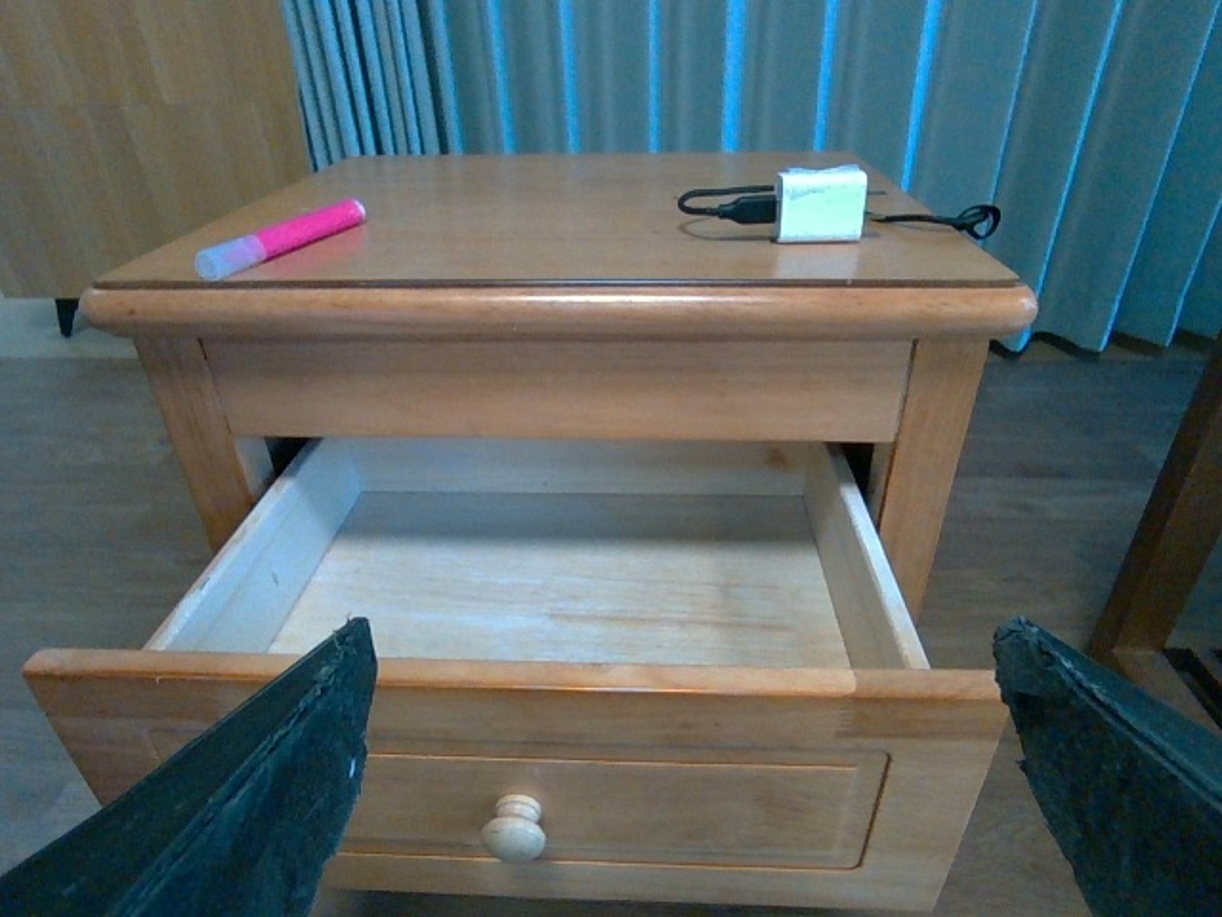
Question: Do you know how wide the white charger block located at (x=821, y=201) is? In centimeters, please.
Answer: ~4.8 centimeters

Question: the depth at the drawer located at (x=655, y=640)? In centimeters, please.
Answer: ~44.4 centimeters

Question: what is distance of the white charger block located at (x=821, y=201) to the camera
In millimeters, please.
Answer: ~414 millimeters

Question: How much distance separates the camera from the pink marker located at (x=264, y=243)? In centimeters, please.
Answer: ~41.0 centimeters

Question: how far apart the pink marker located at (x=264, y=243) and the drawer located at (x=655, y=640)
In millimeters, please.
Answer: ~311 millimeters

